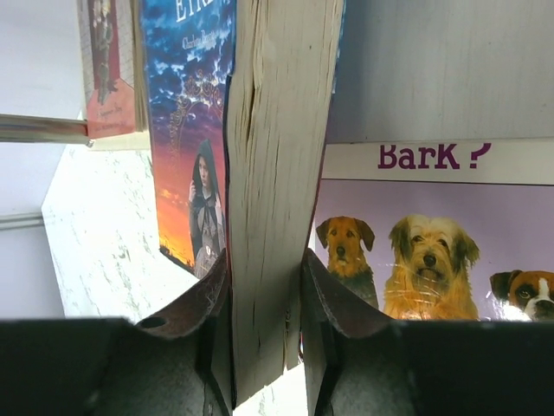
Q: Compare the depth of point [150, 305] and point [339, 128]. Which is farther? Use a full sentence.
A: For point [150, 305] versus point [339, 128], the deeper object is point [150, 305].
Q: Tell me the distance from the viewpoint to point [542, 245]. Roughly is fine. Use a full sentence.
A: The camera sees point [542, 245] at a depth of 138 mm.
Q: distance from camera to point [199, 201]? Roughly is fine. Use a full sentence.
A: Looking through the camera, point [199, 201] is about 166 mm away.
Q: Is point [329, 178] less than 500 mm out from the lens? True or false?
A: True
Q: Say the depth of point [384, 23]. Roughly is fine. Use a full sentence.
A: The range from the camera to point [384, 23] is 124 mm.
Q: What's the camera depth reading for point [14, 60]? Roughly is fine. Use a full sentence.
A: From where the picture was taken, point [14, 60] is about 434 mm away.
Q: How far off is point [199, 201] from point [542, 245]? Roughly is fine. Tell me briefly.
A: Straight-line distance, point [542, 245] to point [199, 201]: 151 mm.
